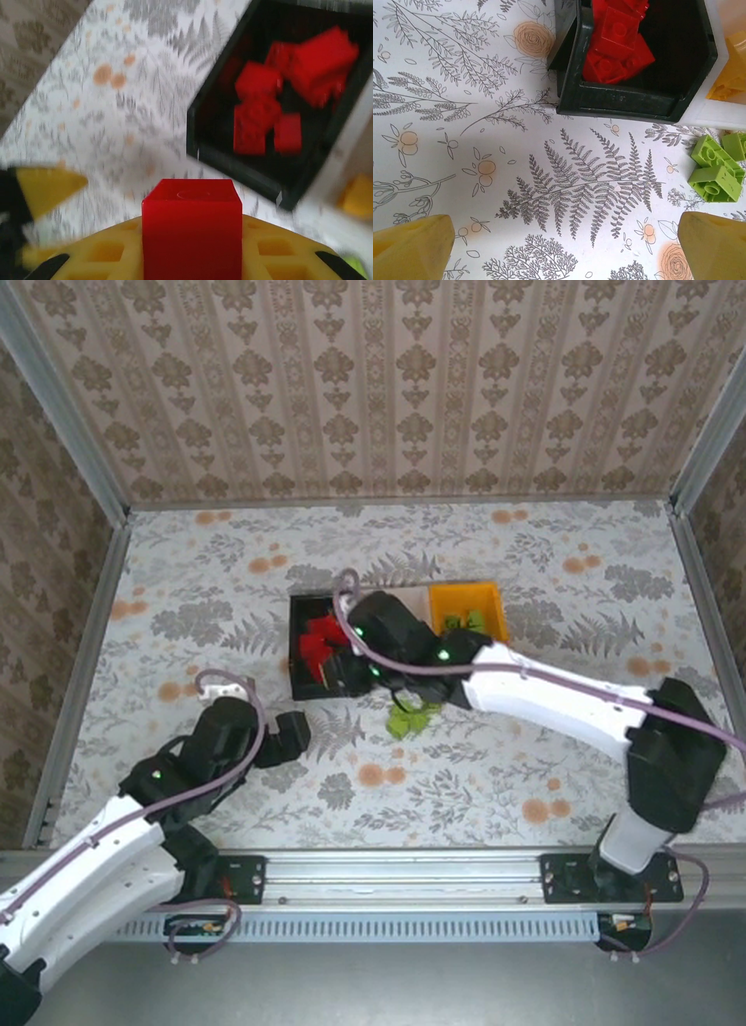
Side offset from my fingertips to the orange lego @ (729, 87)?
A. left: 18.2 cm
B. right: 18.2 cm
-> B
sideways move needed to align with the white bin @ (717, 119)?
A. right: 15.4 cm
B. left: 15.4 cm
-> A
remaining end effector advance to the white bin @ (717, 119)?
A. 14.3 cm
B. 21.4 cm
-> A
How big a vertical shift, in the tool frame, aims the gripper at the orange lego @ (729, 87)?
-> up: 1.6 cm
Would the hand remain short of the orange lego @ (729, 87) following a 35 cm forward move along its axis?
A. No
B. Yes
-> A
